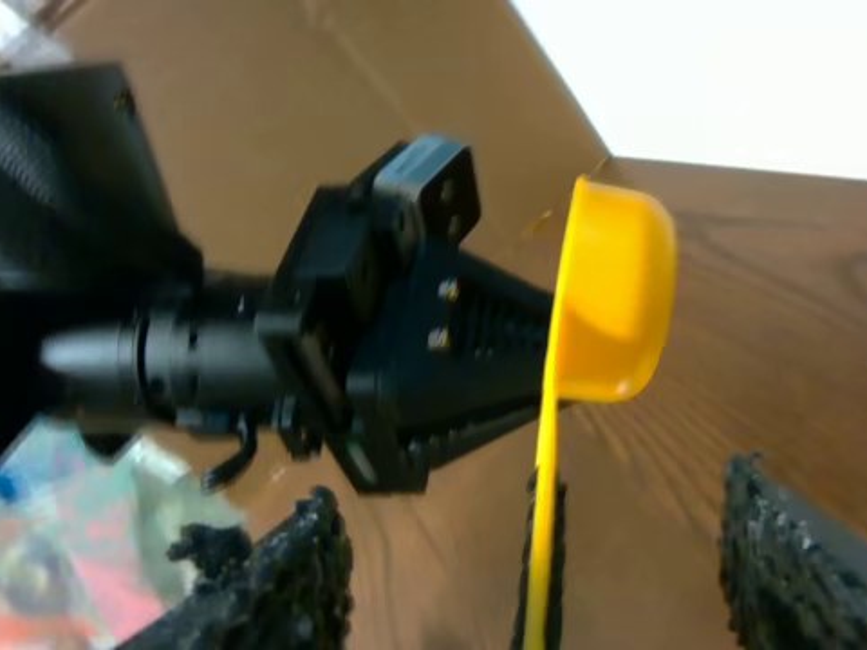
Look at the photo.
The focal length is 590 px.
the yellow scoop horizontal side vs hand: right
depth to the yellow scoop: 6in
